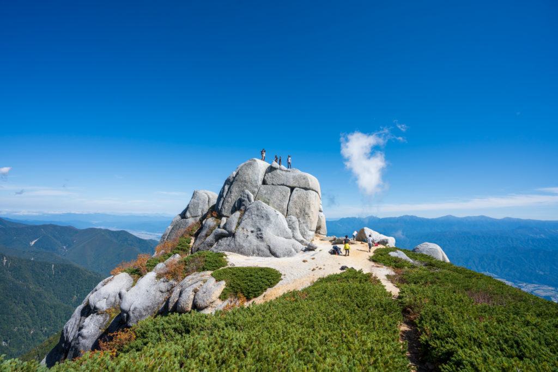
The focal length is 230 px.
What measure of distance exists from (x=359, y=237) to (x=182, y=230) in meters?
29.7

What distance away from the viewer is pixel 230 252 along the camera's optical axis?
28.2 m

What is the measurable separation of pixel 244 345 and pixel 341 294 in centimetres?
727

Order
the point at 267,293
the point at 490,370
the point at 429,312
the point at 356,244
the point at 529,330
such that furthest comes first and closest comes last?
the point at 356,244 > the point at 267,293 > the point at 429,312 > the point at 529,330 > the point at 490,370

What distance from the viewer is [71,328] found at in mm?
22109

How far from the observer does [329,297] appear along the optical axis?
43.4ft

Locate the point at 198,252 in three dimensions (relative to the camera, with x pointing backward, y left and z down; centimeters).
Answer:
(-2506, 885, 733)

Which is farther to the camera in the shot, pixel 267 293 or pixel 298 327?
pixel 267 293

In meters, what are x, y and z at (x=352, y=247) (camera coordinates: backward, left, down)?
(-31.42, -10.13, 8.37)

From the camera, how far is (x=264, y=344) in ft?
27.1

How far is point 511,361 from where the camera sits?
22.1 ft

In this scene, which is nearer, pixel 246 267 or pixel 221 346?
pixel 221 346

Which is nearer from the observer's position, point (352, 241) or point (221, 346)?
point (221, 346)

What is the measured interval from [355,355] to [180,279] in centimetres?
1824

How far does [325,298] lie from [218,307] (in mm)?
8018

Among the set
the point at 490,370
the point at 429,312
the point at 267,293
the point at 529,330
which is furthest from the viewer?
the point at 267,293

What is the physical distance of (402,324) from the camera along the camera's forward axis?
11.9 metres

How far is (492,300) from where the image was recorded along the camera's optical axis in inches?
498

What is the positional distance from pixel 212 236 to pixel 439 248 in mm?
34162

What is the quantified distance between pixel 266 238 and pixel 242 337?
20840mm

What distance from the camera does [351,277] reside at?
17969 millimetres

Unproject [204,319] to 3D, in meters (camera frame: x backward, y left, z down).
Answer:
(-10.95, 3.58, 6.38)

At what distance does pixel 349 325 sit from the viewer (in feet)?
32.1
